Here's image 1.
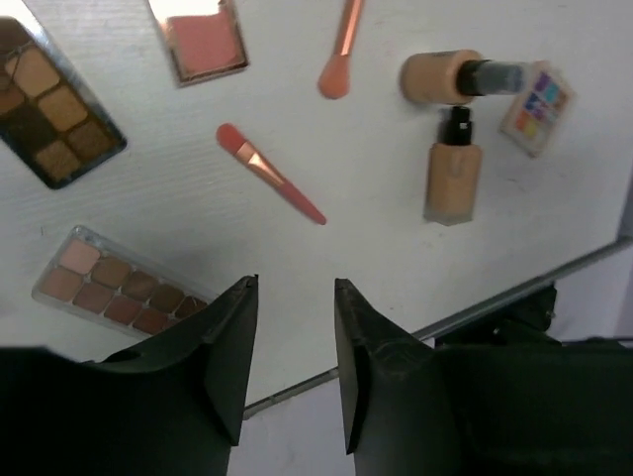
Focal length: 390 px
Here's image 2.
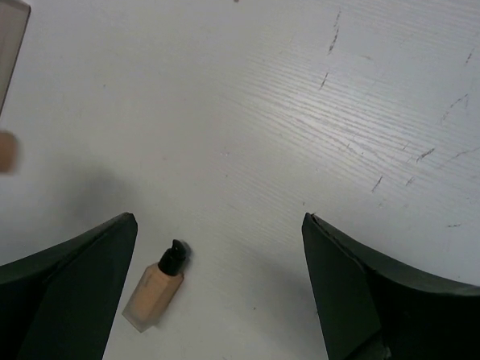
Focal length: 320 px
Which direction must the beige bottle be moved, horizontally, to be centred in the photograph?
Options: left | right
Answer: right
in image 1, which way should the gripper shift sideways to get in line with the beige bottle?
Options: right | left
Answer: right
